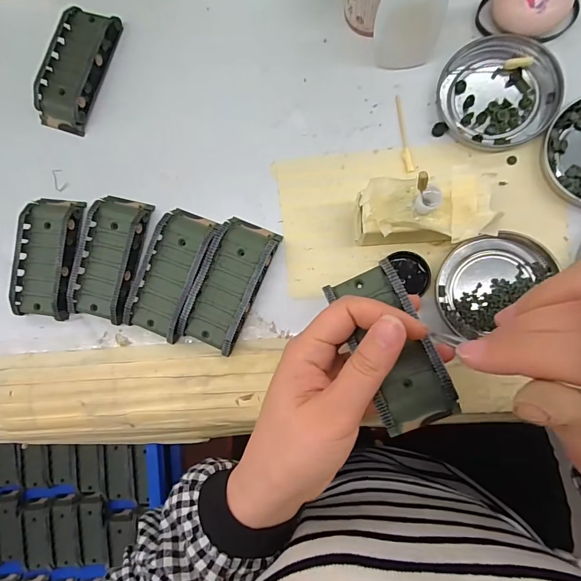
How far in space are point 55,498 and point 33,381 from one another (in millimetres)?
352

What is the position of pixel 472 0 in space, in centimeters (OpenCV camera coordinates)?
(12.9, -20.6, 29.9)

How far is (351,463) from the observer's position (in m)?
0.352

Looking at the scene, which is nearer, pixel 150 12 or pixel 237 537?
pixel 237 537

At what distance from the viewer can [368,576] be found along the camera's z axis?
0.177 meters

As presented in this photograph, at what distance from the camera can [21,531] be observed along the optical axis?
0.496 m

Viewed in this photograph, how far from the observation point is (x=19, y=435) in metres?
0.291

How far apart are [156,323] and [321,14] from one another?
0.886 ft

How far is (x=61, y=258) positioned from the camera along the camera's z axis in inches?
11.37

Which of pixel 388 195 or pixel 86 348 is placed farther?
pixel 86 348

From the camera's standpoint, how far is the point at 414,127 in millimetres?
294

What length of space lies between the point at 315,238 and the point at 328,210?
24 millimetres

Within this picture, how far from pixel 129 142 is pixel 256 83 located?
0.114 metres

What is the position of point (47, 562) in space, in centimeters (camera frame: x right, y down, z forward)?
(-34.6, 38.8, 48.4)

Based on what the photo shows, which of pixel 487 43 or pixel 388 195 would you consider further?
pixel 487 43

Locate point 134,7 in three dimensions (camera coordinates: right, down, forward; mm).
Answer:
(-133, -235, 332)

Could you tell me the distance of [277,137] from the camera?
304 millimetres

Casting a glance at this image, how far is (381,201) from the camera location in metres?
0.255

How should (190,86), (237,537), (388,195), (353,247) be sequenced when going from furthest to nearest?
(190,86) → (353,247) → (388,195) → (237,537)

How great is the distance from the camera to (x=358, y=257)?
285 mm

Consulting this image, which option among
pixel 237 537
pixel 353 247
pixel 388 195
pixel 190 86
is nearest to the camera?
pixel 237 537

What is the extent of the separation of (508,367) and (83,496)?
1.925ft

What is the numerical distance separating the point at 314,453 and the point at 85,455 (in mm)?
469
